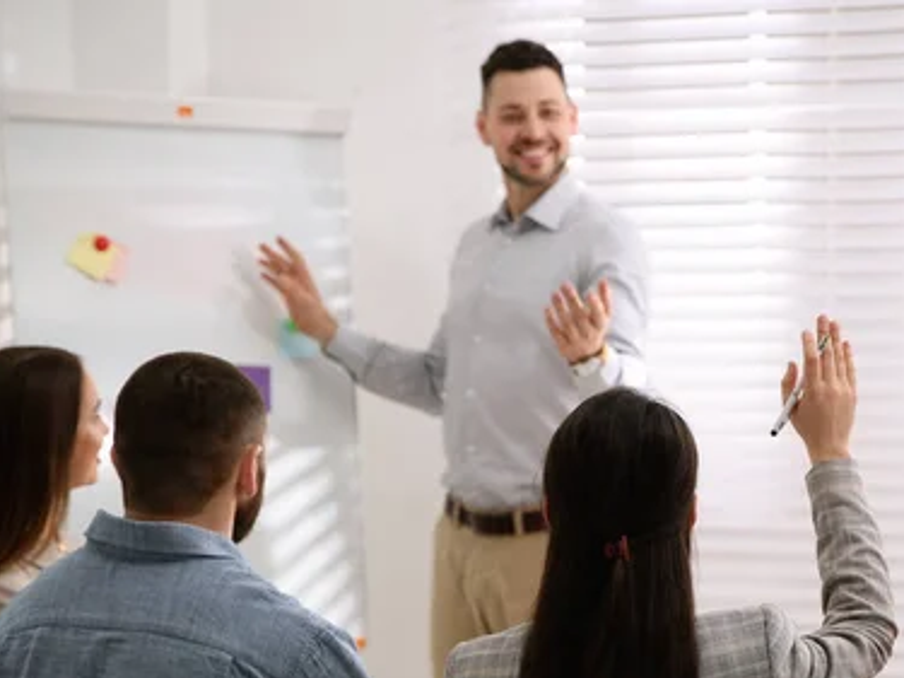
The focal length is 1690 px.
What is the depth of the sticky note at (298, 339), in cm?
400.4
